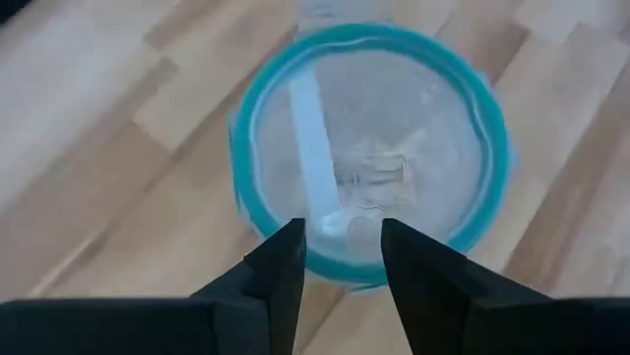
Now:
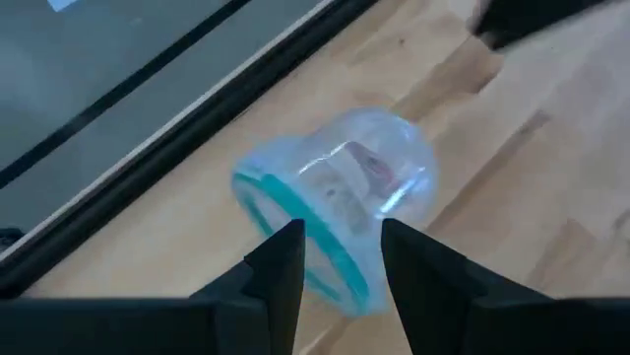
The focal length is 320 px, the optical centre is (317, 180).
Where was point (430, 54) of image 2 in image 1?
out of view
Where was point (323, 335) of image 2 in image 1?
[101, 238]
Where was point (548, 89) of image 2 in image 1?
out of view
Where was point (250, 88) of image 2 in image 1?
out of view
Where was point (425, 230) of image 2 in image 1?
[202, 117]
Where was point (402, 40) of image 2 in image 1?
out of view
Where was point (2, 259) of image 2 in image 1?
out of view
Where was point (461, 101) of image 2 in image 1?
out of view
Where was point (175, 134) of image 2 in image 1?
out of view
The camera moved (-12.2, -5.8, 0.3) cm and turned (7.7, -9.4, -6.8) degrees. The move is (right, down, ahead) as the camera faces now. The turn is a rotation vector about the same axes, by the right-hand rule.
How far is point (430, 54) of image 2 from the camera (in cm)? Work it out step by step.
In image 1: out of view, so can't triangulate
Depth ≈ 29.8 cm
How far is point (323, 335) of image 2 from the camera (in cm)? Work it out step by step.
In image 1: (101, 238)
Lens distortion: small
With the camera's turn undone = (101, 238) rotated by (-7.7, 9.4, 6.8) degrees = (159, 255)
Shift in x = 159 - 323 = -164 px
Pixels from centre = 159 - 317 = -158 px
Depth = (focal length * move right - pixels from centre * move ahead) / shift = (320 * (-12.2) - (-158) * 0.3) / (-164) = (-3904 - (-47.4)) / (-164) = -3856.6 / (-164) = 23.5 cm
